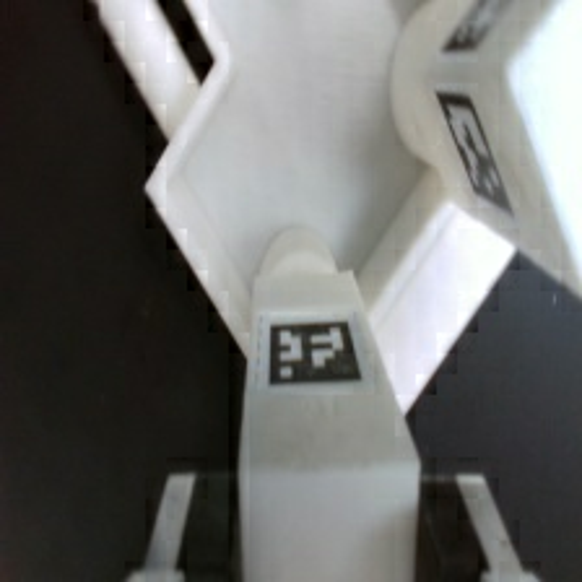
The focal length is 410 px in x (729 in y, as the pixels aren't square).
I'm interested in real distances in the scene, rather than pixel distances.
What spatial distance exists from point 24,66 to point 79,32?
0.02m

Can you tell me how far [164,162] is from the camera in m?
0.12

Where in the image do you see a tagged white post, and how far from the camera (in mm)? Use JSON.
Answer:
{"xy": [318, 391], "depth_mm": 77}

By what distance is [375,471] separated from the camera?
0.214ft

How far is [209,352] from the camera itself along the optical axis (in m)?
0.16

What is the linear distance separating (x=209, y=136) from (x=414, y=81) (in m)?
0.07

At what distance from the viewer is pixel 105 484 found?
6.73 inches

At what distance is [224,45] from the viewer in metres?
0.12

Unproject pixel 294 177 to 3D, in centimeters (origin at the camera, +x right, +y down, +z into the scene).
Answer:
(0.0, -2.3, 15.2)

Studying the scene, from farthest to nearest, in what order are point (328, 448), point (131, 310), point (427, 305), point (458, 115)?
point (131, 310)
point (427, 305)
point (458, 115)
point (328, 448)

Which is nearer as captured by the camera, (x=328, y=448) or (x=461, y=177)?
(x=328, y=448)

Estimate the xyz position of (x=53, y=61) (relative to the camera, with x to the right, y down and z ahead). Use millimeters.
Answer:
(-85, -44, 144)

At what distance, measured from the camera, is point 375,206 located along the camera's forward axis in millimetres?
155

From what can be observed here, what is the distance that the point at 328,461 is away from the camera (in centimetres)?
6.5

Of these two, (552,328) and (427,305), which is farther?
(552,328)

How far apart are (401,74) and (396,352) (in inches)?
2.01

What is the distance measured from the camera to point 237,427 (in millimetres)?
170
